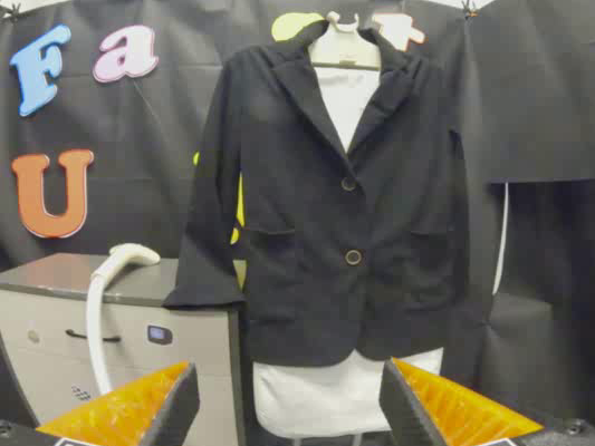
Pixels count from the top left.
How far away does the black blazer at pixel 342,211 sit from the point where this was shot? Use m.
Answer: approximately 0.55 m
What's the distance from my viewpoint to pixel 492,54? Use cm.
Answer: approximately 94 cm
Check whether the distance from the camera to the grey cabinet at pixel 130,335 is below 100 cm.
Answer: yes
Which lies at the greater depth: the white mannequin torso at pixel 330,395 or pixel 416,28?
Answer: pixel 416,28
